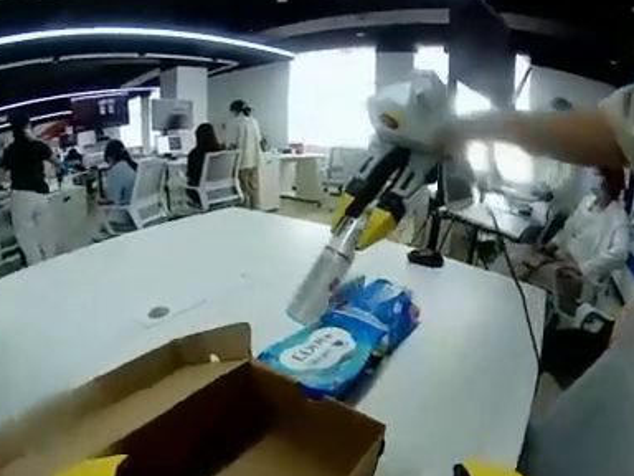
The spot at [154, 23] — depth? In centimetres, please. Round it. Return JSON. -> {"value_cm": 338}
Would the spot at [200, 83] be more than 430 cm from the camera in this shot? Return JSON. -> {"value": true}
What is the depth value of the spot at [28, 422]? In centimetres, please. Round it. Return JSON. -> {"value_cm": 24}
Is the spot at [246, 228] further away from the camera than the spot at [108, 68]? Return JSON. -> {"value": false}
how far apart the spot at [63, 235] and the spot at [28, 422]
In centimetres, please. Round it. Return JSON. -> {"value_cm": 278}
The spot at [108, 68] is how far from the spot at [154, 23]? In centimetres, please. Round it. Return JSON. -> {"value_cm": 203}
